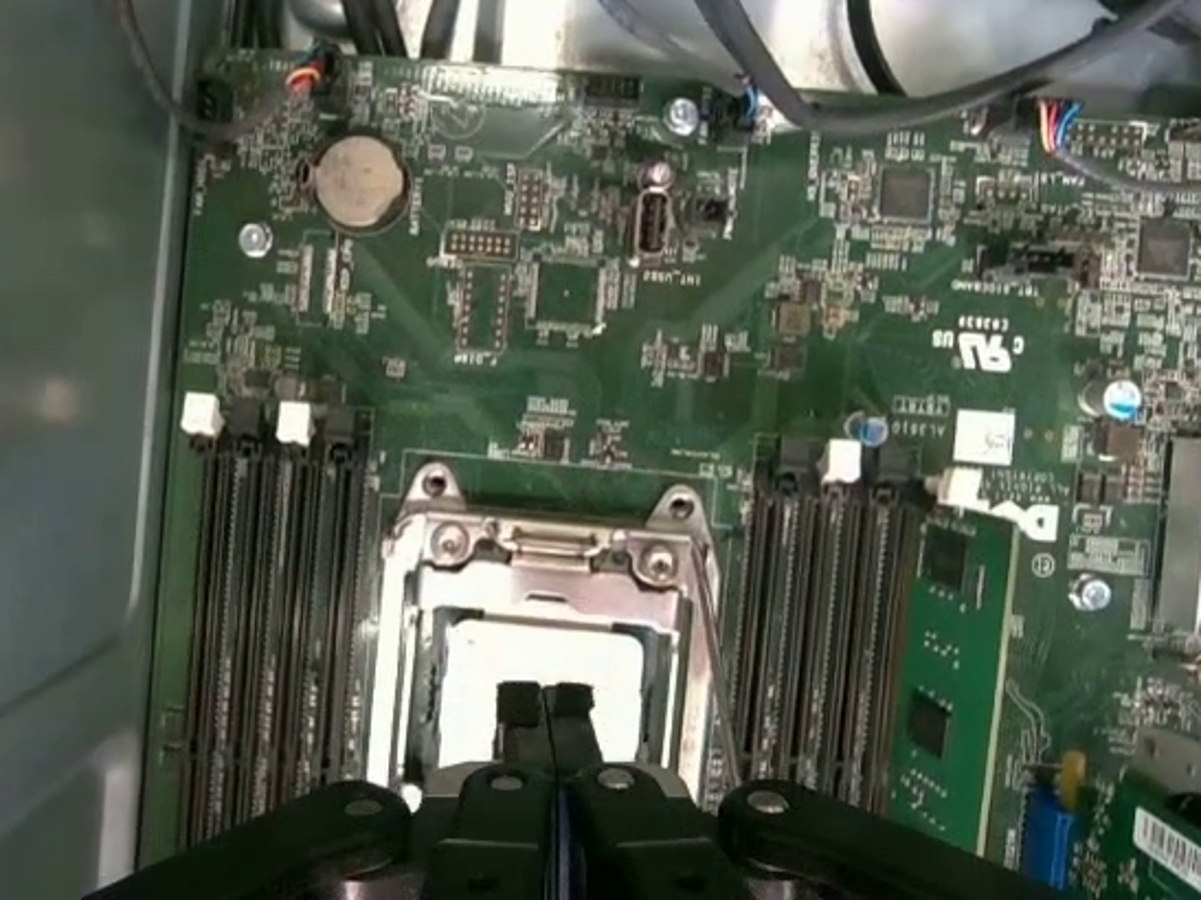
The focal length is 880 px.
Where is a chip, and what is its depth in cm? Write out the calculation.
Position in the image: (1164, 235)
Edges: (1165, 218), (1165, 275)
Size in pixels = 275 - 218 = 57 px
Physical size: about 1.3 cm
Depth = focal length * physical size / size in pixels = 880 * 1.3 / 57 = 20.1 cm
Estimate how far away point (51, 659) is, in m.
0.163
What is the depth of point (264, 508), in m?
0.198
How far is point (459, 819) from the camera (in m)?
0.102
